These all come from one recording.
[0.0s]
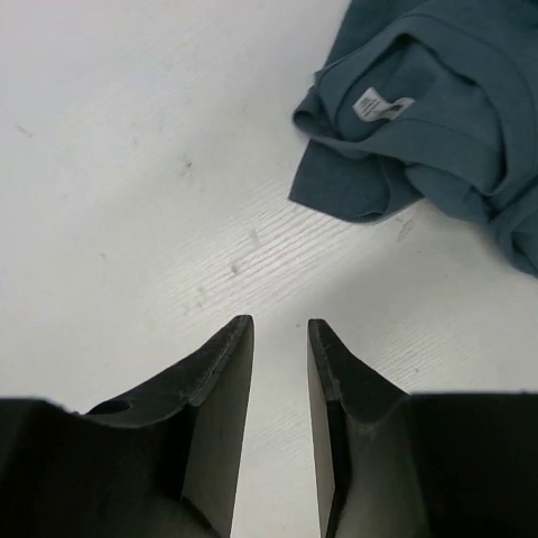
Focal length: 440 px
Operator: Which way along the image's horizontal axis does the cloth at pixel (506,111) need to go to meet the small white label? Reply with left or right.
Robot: left
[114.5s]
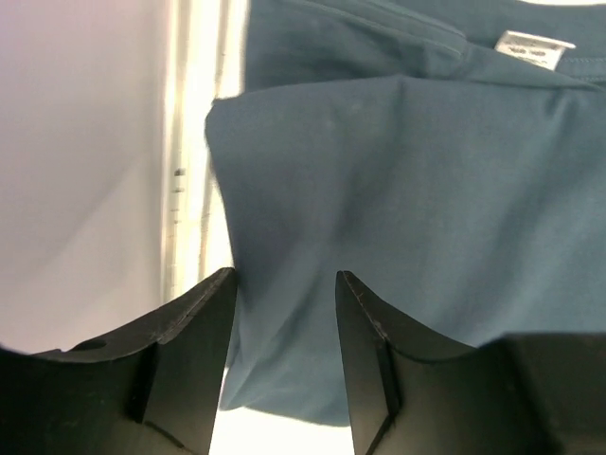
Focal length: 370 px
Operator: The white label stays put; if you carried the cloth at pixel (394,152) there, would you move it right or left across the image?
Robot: right
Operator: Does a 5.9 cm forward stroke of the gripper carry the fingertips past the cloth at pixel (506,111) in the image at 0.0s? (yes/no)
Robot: no
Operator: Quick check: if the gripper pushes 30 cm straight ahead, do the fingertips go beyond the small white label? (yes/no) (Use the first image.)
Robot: yes
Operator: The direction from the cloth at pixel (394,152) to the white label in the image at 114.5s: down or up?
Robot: up
